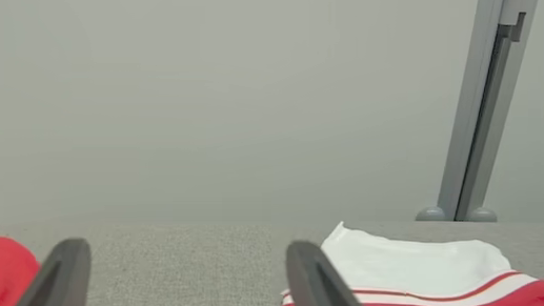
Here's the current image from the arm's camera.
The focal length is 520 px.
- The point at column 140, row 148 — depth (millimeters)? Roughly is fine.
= 716
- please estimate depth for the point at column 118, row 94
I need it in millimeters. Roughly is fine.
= 688
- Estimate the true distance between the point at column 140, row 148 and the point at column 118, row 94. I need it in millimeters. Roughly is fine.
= 81
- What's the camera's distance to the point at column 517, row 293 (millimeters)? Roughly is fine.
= 328
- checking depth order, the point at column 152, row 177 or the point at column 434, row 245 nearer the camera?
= point at column 434, row 245
